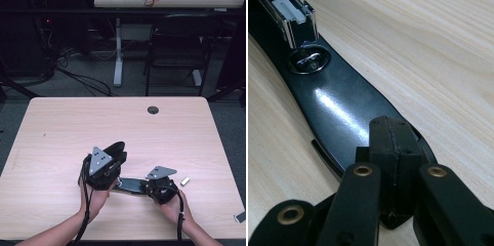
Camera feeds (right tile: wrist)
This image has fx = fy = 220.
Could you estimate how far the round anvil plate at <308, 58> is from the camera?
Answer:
14.0 centimeters
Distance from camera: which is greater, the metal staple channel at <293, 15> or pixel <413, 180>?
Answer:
The metal staple channel at <293, 15>
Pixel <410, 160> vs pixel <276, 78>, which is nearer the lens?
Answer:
Pixel <410, 160>
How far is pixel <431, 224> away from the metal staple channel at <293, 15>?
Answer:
12.1 centimeters
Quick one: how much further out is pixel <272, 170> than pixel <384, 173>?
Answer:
4.1 centimeters
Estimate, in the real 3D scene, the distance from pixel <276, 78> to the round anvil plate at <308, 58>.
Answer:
3.1 centimeters
